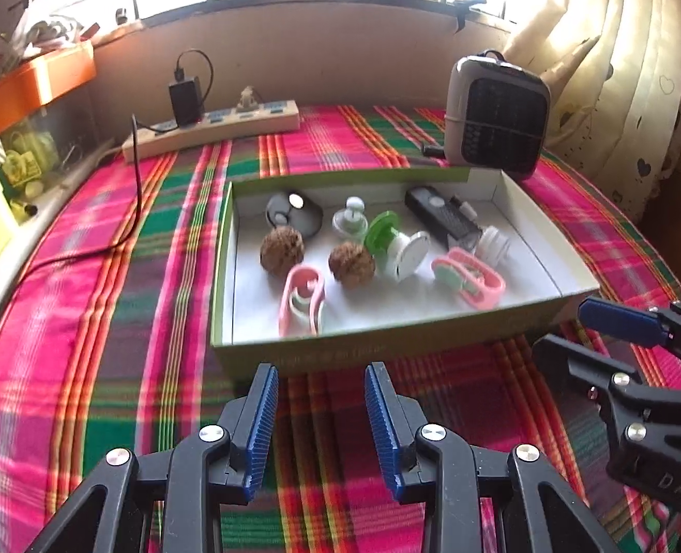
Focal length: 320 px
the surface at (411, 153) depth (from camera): 351 millimeters
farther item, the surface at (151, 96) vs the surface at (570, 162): The surface at (570, 162)
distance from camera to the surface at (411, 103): 531 millimeters
